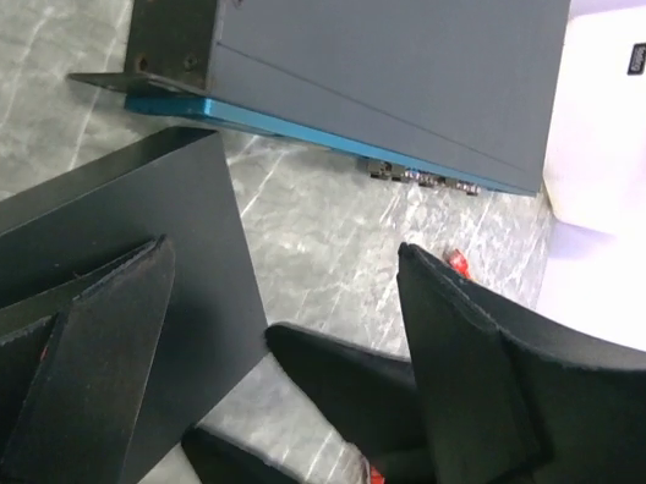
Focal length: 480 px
Prompt: distance left right from fingers to the black slab near column 70, row 226?
A: 5.5 centimeters right
B: 5.5 centimeters left
Response: B

